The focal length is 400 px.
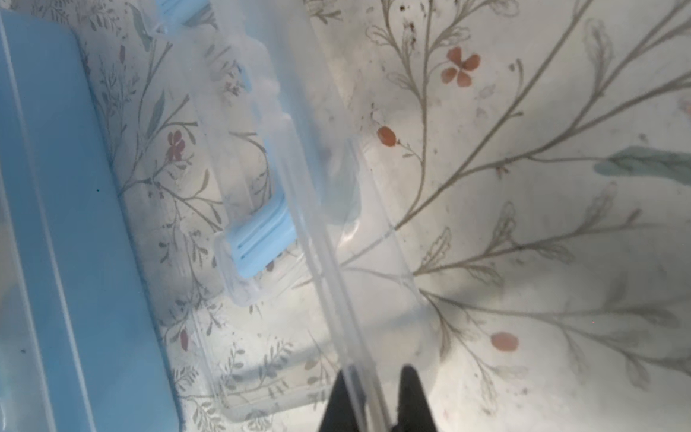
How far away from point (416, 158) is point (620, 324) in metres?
0.072

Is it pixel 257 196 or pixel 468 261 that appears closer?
pixel 468 261

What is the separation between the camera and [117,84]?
233mm

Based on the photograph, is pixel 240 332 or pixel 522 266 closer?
pixel 522 266

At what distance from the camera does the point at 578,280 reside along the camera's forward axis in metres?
0.107

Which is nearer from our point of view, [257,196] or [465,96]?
[465,96]

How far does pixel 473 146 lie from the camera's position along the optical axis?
11.9 cm

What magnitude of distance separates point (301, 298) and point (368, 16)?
10.6 cm

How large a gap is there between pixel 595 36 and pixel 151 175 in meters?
0.213

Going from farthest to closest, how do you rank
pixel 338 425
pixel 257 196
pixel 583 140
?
pixel 257 196 → pixel 583 140 → pixel 338 425

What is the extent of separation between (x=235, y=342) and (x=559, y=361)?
14.0 centimetres

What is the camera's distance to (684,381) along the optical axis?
0.097 meters

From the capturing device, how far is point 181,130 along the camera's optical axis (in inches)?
8.01

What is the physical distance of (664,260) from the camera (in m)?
0.095

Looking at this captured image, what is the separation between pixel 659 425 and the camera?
0.102 metres

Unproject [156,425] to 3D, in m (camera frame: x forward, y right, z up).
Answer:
(0.221, -0.092, -0.095)

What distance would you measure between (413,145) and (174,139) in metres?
0.133

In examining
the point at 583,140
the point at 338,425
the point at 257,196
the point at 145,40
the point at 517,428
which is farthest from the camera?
the point at 145,40

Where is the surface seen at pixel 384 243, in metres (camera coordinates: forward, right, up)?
(0.140, 0.014, -0.008)

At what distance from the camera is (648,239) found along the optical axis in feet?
0.315

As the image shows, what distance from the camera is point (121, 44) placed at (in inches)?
8.95

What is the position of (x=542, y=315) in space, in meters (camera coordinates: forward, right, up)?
(0.115, 0.057, -0.027)

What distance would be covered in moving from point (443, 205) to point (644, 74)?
0.211 ft
